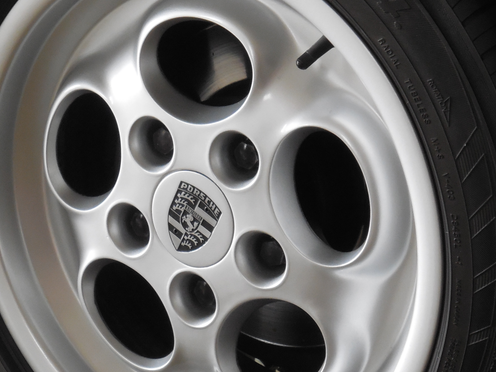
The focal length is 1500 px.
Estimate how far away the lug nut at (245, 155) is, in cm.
113.8
